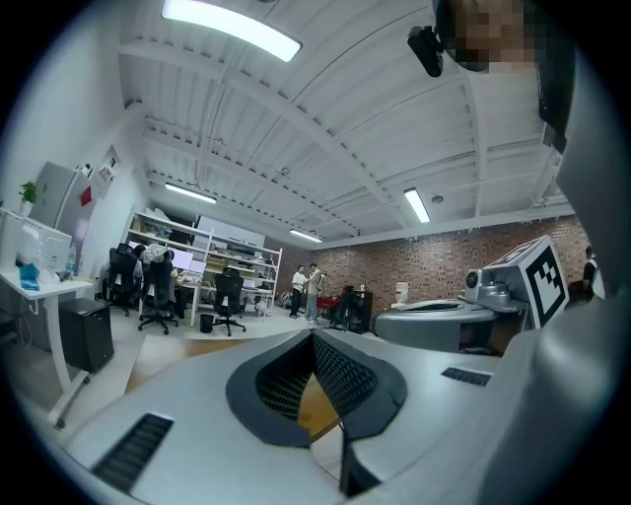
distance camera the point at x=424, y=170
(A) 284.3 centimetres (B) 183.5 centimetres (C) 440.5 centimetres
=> B
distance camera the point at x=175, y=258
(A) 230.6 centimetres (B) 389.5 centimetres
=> A
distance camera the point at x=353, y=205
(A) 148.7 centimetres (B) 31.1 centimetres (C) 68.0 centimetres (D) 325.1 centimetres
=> D
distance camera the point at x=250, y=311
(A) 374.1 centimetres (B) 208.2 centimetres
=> A
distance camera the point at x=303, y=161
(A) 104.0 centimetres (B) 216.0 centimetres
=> B
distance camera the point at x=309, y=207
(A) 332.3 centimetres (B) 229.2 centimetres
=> A
